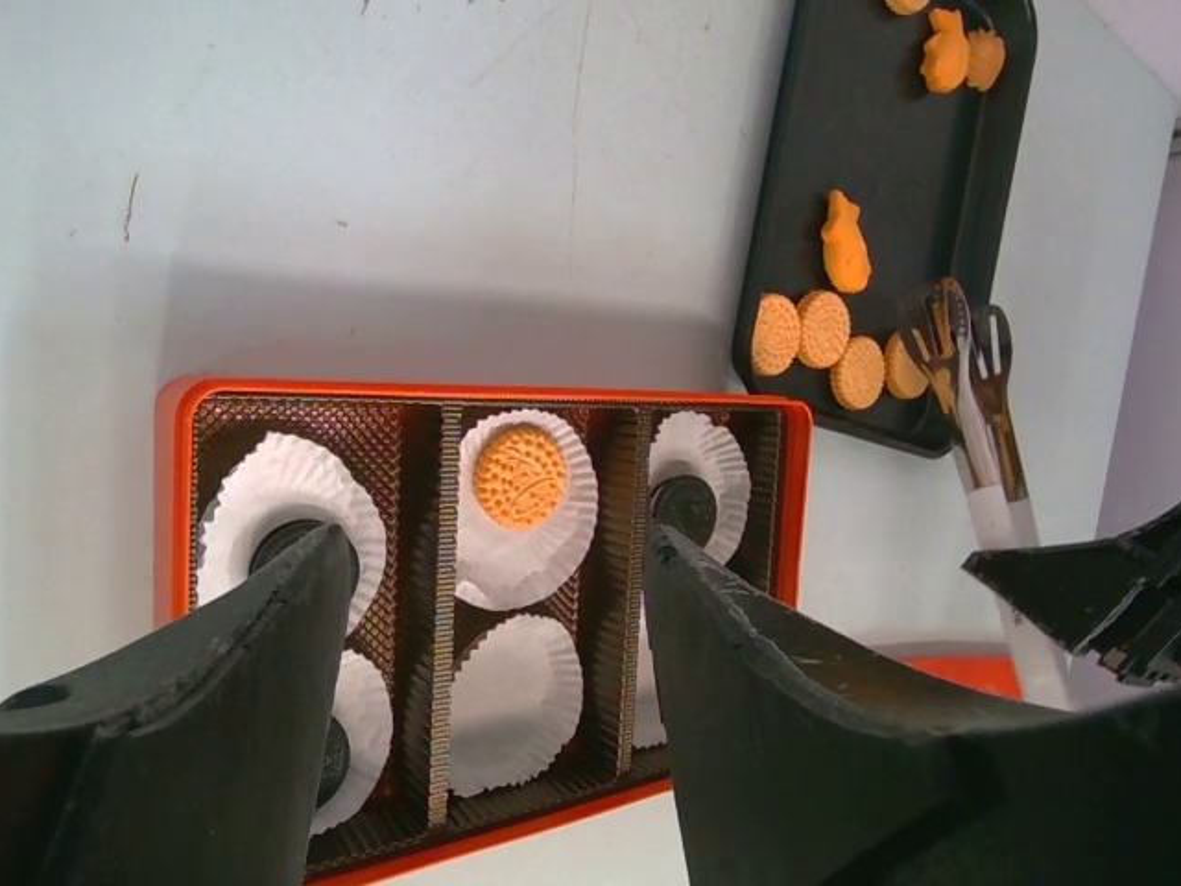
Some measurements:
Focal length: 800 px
**Question:** Starting from the middle of the photo, should the arm slide left or right to avoid the black tray at (914,148)?
**Answer:** left

**Question:** Is the black tray at (914,148) neither left of the centre nor in the exact middle of the photo?
**Answer:** yes

